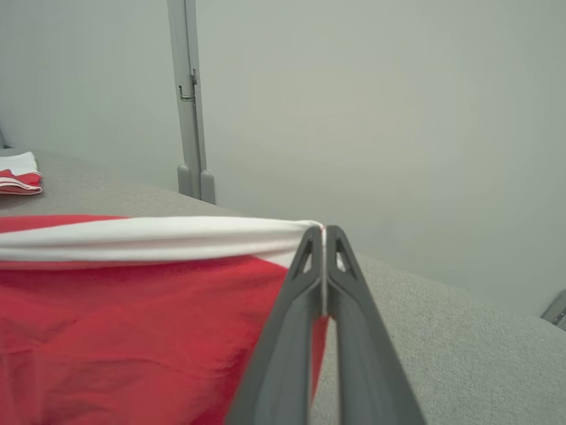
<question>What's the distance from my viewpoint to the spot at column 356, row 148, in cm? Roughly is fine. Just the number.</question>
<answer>60</answer>
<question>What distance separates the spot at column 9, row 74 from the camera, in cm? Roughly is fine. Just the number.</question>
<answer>96</answer>
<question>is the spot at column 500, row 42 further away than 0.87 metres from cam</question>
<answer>No</answer>
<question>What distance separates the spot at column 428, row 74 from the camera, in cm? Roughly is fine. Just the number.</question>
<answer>48</answer>
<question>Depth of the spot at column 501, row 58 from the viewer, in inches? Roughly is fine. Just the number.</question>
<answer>17</answer>
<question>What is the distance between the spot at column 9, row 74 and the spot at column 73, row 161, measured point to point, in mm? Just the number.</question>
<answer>725</answer>
